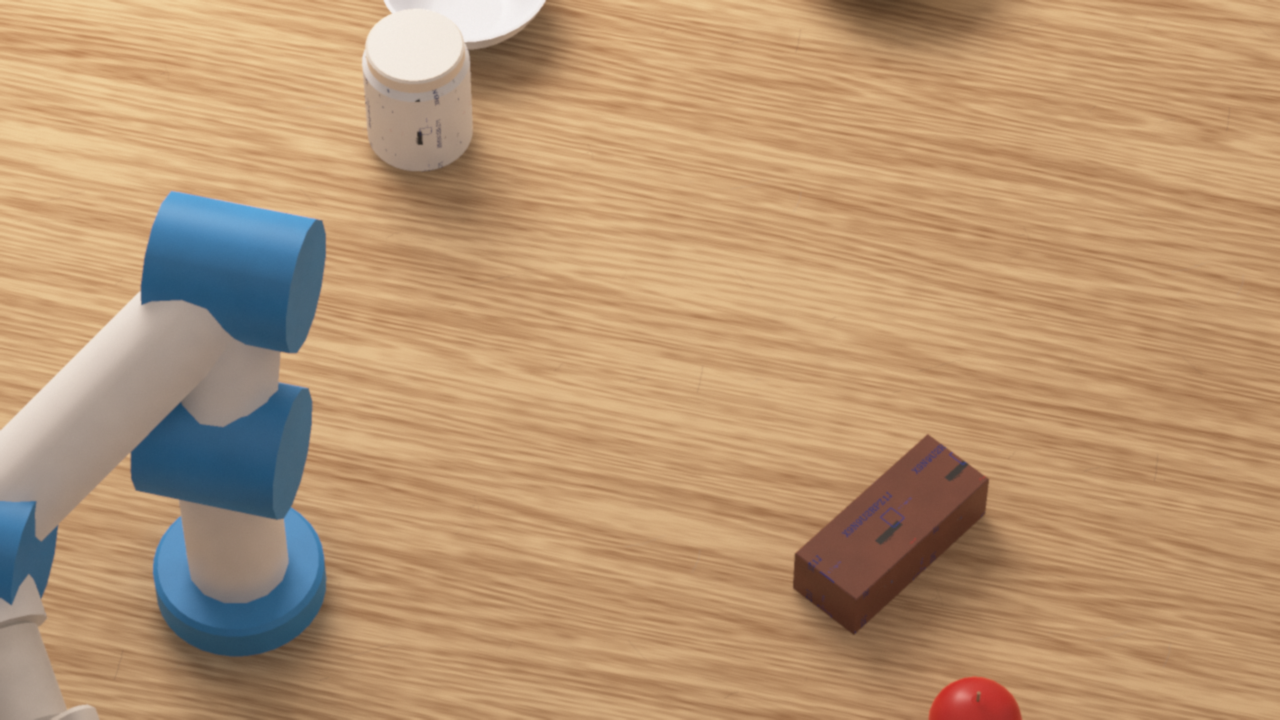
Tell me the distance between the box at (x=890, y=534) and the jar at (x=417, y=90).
Looks like 54 cm.
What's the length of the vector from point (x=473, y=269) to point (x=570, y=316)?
Roughly 9 cm in a straight line.
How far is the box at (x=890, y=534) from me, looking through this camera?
That's 319 cm.
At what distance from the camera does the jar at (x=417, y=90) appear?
Roughly 338 cm from the viewpoint.
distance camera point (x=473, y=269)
I'd estimate 340 cm.
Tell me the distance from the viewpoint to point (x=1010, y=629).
It's about 319 cm away.
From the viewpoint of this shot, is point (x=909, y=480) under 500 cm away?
yes
